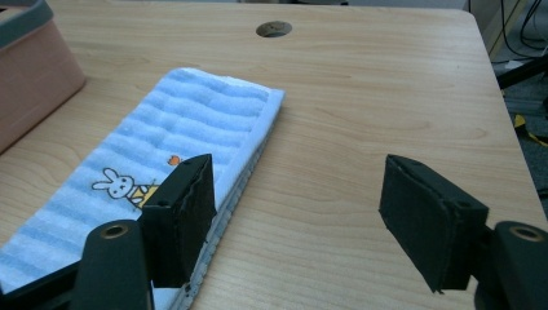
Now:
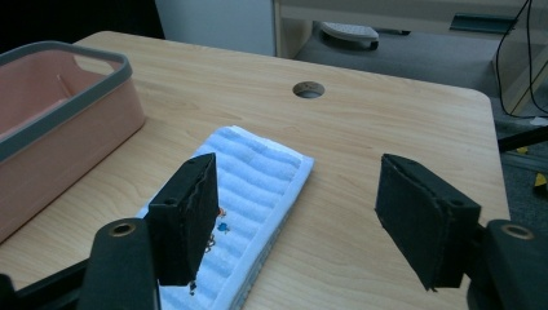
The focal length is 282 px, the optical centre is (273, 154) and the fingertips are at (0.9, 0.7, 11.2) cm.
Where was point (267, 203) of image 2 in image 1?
[231, 143]
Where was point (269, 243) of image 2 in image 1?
[237, 187]
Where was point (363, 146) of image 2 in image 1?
[341, 76]
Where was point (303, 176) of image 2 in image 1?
[272, 109]
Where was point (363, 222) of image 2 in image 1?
[349, 152]
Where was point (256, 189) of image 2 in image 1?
[218, 130]
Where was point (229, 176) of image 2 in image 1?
[184, 120]
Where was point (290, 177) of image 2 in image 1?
[257, 112]
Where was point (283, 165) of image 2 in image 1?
[248, 101]
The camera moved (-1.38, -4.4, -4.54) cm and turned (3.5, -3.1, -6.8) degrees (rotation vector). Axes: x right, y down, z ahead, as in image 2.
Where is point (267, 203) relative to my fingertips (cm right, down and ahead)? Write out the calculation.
Same point in image 1: (231, 143)
Lens distortion: small
Without the rotation = (231, 143) rotated by (-3.5, 3.1, 6.8) degrees = (247, 156)
Parallax in y = 156 - 203 = -47 px
Pixels from centre = 156 - 154 = 2 px
Depth = (focal length * move down - pixels from centre * move ahead) / parallax = (282 * (-4.4) - 2 * (-4.54)) / (-47) = (-1240.8 - (-9.08)) / (-47) = -1231.72 / (-47) = 26.2 cm
Right of the camera = (x - centre x) * depth / focal length = (267 - 273) * 26.2 / 282 = -0.6 cm
Down from the camera = (y - centre y) * depth / focal length = (203 - 154) * 26.2 / 282 = 4.6 cm
Offset = (right, down, depth) - fingertips = (-0.6, 4.6, 26.2) - (0.9, 0.7, 11.2) = (-1.5, 3.9, 15.0) cm
If I closed now, would that point be between the fingertips? no
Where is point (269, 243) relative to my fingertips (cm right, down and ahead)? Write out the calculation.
Same point in image 1: (237, 187)
Lens distortion: small
Without the rotation = (237, 187) rotated by (-3.5, 3.1, 6.8) degrees = (247, 201)
Parallax in y = 201 - 243 = -42 px
Pixels from centre = 201 - 154 = 47 px
Depth = (focal length * move down - pixels from centre * move ahead) / parallax = (282 * (-4.4) - 47 * (-4.54)) / (-42) = (-1240.8 - (-213.38)) / (-42) = -1027.42 / (-42) = 24.5 cm
Right of the camera = (x - centre x) * depth / focal length = (269 - 273) * 24.5 / 282 = -0.3 cm
Down from the camera = (y - centre y) * depth / focal length = (243 - 154) * 24.5 / 282 = 7.7 cm
Offset = (right, down, depth) - fingertips = (-0.3, 7.7, 24.5) - (0.9, 0.7, 11.2) = (-1.2, 7.0, 13.3) cm
If I closed now, would that point be between the fingertips? no
